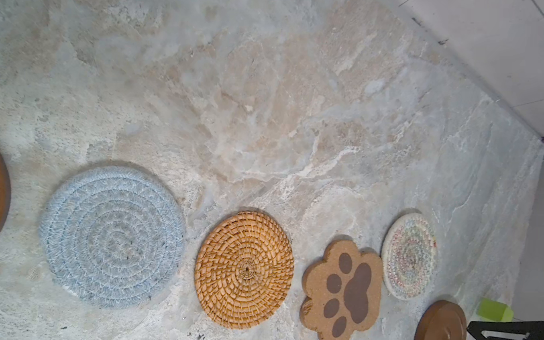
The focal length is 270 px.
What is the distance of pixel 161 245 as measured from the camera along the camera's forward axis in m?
0.203

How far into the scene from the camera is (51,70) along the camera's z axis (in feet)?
0.569

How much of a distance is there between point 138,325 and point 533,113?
0.693 metres

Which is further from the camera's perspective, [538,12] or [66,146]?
[538,12]

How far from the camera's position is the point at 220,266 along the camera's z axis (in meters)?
0.232

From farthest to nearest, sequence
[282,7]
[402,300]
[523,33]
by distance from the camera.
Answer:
[523,33] → [402,300] → [282,7]

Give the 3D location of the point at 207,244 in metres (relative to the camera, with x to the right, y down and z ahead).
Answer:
(-0.058, 0.062, 0.226)

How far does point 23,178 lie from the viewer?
158mm

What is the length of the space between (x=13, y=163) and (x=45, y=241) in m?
0.054

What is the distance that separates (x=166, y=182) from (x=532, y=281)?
68.2 cm

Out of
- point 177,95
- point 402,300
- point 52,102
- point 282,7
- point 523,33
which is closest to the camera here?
point 52,102

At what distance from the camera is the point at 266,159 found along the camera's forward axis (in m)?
0.270

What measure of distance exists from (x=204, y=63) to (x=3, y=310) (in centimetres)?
23.3

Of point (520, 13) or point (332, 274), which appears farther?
point (520, 13)

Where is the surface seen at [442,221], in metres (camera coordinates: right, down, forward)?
(0.231, 0.072, 0.426)

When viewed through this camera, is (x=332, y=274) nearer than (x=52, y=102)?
No

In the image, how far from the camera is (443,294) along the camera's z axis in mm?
427

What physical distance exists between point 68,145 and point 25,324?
125 mm

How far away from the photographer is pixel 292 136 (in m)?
0.288

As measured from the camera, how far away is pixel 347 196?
328mm

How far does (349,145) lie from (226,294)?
0.671 feet

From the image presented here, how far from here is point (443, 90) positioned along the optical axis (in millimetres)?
429

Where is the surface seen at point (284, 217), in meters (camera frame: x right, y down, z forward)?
(0.010, 0.047, 0.278)
